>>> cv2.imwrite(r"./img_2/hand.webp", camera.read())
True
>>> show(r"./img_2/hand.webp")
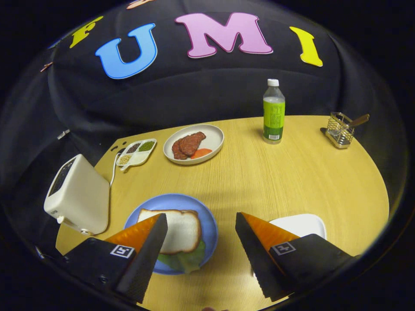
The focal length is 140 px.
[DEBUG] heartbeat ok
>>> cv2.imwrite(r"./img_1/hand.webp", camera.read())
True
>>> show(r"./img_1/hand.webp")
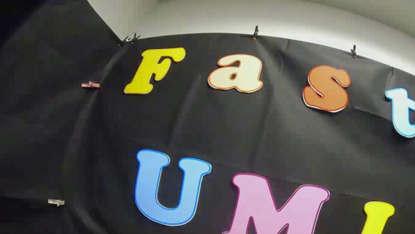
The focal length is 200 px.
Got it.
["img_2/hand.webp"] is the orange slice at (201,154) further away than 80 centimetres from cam no
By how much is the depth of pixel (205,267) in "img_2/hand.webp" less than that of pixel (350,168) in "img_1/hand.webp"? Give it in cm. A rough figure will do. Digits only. 42
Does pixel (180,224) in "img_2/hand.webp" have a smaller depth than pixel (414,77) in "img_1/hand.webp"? yes
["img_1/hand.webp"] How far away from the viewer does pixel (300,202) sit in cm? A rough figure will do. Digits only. 60
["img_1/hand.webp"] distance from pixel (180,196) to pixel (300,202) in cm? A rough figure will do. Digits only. 46
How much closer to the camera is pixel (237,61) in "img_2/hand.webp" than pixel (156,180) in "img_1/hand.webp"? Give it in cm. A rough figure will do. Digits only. 35
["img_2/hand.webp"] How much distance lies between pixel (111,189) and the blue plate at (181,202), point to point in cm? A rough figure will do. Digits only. 28
